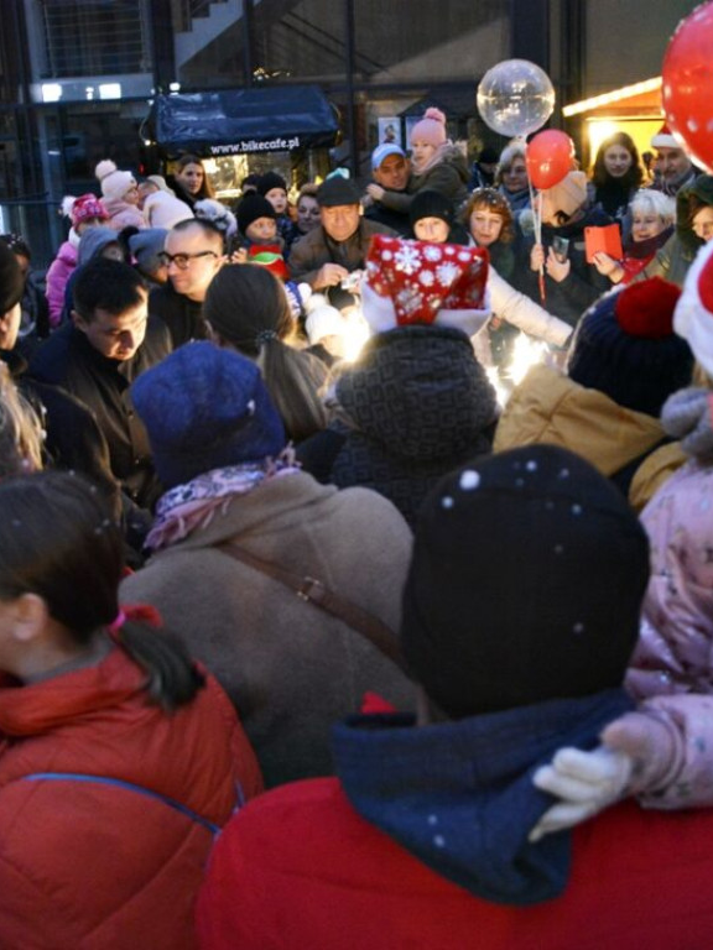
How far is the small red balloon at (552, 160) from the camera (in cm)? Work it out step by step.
Endpoints: (547, 128), (547, 190)
Physical size ≈ 34.3 cm
Size in the image = 190 − 128 = 62 px
Focal length ≈ 1100 px
Distance from the camera = focal length × physical size ÷ size in the image = 1100 × 34.3 ÷ 62 = 608.5 cm
